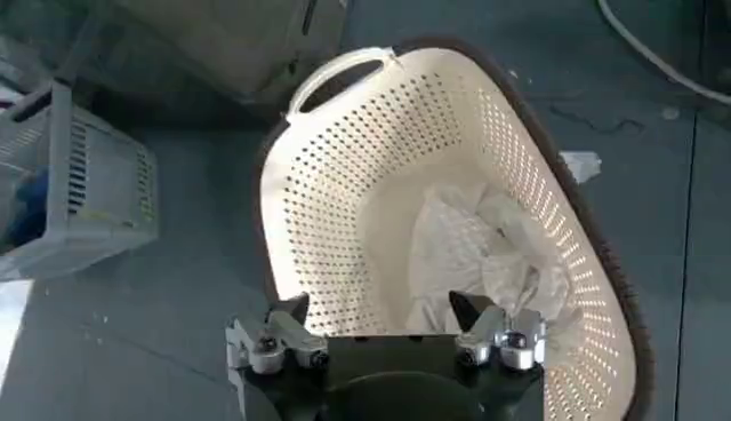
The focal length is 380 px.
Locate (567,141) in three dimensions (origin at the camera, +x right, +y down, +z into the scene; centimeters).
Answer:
(23.1, -8.5, 43.3)

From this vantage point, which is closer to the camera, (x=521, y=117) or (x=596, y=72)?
(x=521, y=117)

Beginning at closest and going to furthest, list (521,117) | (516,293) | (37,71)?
(521,117)
(516,293)
(37,71)

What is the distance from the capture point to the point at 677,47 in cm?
40.2

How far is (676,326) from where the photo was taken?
0.369 meters

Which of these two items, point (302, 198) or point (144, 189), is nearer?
point (302, 198)

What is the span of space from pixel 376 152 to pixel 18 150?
67.3cm

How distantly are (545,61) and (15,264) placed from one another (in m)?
0.778

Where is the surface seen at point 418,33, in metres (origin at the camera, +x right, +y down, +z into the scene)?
(0.073, -0.255, 0.528)

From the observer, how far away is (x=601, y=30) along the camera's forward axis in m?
0.435

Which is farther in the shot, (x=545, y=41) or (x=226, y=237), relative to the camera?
(x=226, y=237)

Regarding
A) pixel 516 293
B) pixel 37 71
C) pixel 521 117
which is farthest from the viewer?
pixel 37 71

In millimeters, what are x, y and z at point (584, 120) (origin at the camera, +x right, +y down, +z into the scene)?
(249, -108, 428)

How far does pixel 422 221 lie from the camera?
1.552 feet

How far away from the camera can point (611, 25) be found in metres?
0.431

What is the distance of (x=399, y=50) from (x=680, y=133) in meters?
0.309

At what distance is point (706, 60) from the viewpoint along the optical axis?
1.282 ft

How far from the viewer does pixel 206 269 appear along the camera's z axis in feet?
2.174

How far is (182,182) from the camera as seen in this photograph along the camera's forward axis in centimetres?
71.1

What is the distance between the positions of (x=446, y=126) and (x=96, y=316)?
2.617ft

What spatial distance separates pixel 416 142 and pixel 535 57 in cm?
18.3

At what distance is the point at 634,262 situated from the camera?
39.1cm

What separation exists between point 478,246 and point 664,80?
0.265 metres
